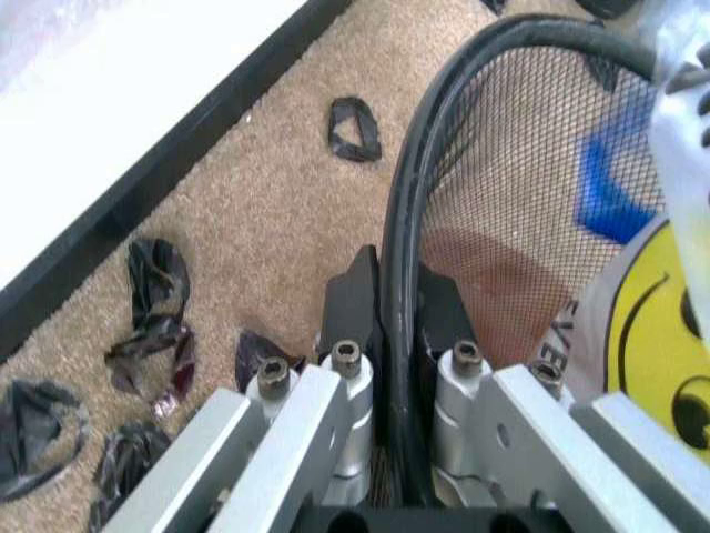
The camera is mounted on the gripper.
Find the depth of the point at 464,383.

Roughly 3.4 in

does the point at 89,227 sit closer to the lens than the point at 315,192 does

Yep

Between the point at 565,446 and the point at 41,287, which is further from where the shot was taken?

The point at 41,287

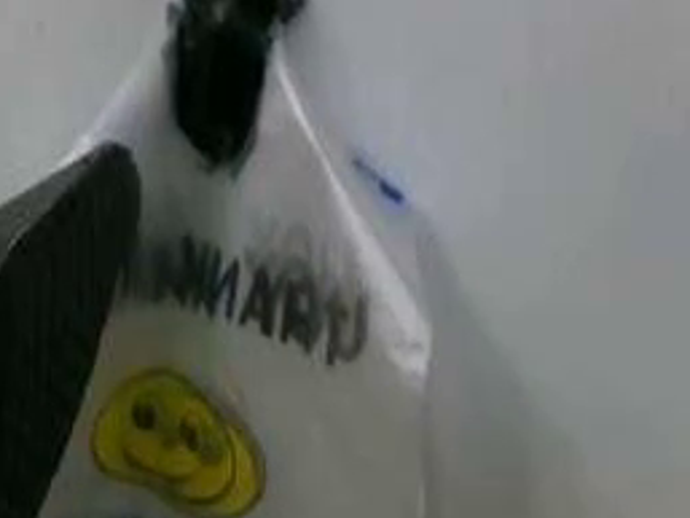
Find the depth of the point at 621,454.

Roughly 22.6 in

